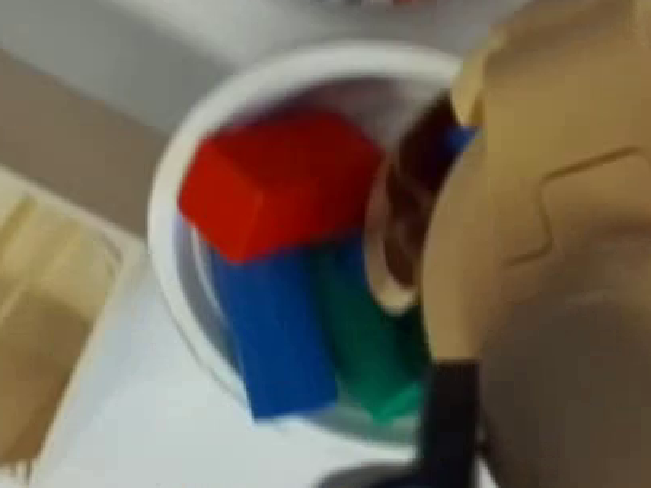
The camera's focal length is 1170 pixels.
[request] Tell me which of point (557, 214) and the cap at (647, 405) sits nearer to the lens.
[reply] cap at (647, 405)
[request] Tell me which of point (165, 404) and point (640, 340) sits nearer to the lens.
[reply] point (640, 340)
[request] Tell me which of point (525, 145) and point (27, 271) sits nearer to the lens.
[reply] point (525, 145)
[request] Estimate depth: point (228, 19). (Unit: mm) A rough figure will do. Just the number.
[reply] 397
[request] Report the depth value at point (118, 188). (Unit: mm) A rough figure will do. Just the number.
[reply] 395
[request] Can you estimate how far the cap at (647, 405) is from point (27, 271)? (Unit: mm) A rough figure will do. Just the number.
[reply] 343
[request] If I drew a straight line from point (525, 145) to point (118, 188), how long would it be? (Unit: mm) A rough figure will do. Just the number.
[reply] 247
